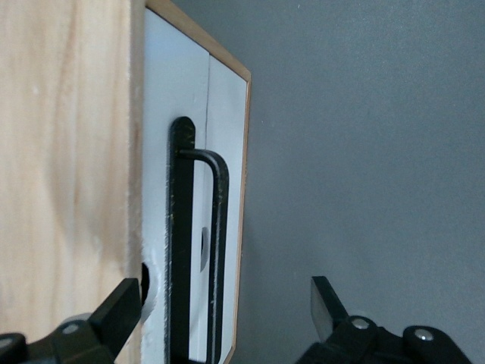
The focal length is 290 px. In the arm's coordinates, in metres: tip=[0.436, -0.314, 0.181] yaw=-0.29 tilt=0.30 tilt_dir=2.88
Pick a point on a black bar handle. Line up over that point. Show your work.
Black bar handle: at (181, 250)
Where the gripper would land: (284, 222)
Gap right in the picture ≈ -0.046 m
Gap up in the picture ≈ 0.011 m, ignoring height (the point only appears below the landing spot because of the viewpoint)
Picture right, in the arm's axes = (cos(yaw), sin(yaw)) = (cos(-0.29), sin(-0.29)) = (0.958, -0.286)
Picture up, in the arm's axes = (-sin(yaw), cos(yaw)) = (0.286, 0.958)
Move = gap right * picture right + gap up * picture up = -0.046 * (0.958, -0.286) + 0.011 * (0.286, 0.958) = (-0.041, 0.024) m
New position = tip + move = (0.436, -0.314) + (-0.041, 0.024) = (0.395, -0.290) m
Length of the move = sqrt((-0.041)^2 + 0.024^2) = 0.048 m
Lined up before the move (within 0.02 m)? 0.048 >= 0.02, so no
